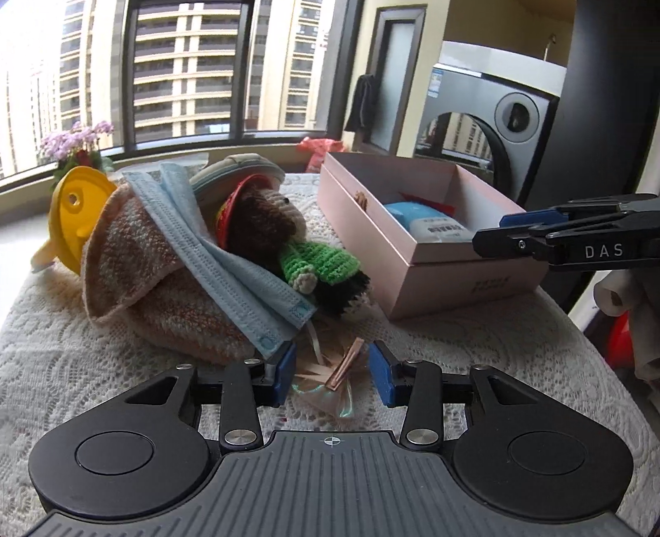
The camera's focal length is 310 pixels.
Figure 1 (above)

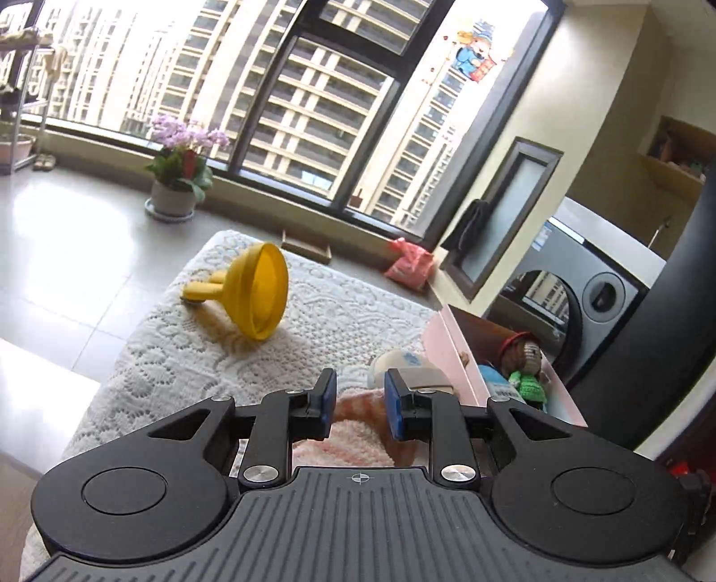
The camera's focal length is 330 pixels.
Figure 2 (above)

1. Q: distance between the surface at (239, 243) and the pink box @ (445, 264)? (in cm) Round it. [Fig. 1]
14 cm or so.
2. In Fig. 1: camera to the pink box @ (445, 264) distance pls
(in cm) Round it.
The pink box @ (445, 264) sits about 21 cm away.
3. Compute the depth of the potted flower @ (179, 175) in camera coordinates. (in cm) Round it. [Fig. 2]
That's 140 cm.
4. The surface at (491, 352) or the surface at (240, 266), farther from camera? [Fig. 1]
The surface at (491, 352) is the farther one.
